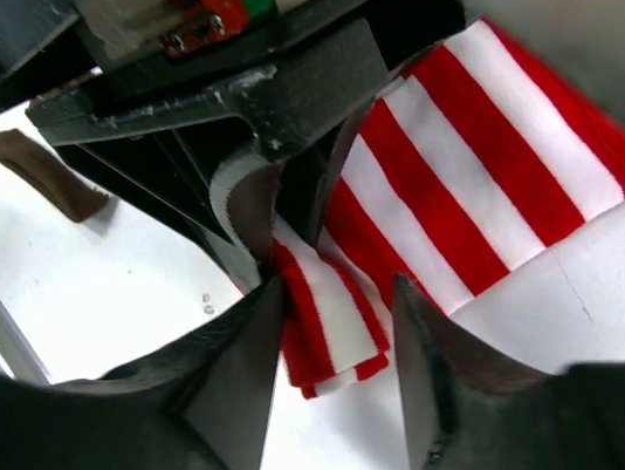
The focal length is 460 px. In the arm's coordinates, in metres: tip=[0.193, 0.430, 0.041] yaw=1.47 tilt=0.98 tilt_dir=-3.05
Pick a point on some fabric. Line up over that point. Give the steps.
Fabric: pixel (481, 161)
Spot straight below the gripper: (337, 283)
Error right in the image ≈ 0.046 m
Error up in the image ≈ 0.042 m
Image right, in the arm's axes = (cos(yaw), sin(yaw)) = (cos(1.47), sin(1.47)) = (0.101, 0.995)
Image up, in the arm's axes = (-sin(yaw), cos(yaw)) = (-0.995, 0.101)
Move = error right · image right + error up · image up = 0.046 · (0.101, 0.995) + 0.042 · (-0.995, 0.101) = (-0.037, 0.050) m
Goal = tip + move = (0.193, 0.430) + (-0.037, 0.050) = (0.156, 0.480) m
Length of the move = √((-0.037)² + 0.050²) = 0.062 m
Lined up already (within 0.02 m)? 0.062 ≥ 0.02, so no
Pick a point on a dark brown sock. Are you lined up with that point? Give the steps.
Dark brown sock: pixel (19, 152)
Spot straight below the gripper: (337, 283)
Error right in the image ≈ -0.154 m
Error up in the image ≈ 0.056 m
Image right, in the arm's axes = (cos(yaw), sin(yaw)) = (cos(1.47), sin(1.47)) = (0.101, 0.995)
Image up, in the arm's axes = (-sin(yaw), cos(yaw)) = (-0.995, 0.101)
Move = error right · image right + error up · image up = -0.154 · (0.101, 0.995) + 0.056 · (-0.995, 0.101) = (-0.071, -0.148) m
Goal = tip + move = (0.193, 0.430) + (-0.071, -0.148) = (0.122, 0.282) m
Length of the move = √((-0.071)² + (-0.148)²) = 0.164 m
Lined up (within 0.02 m)? 0.164 ≥ 0.02, so no
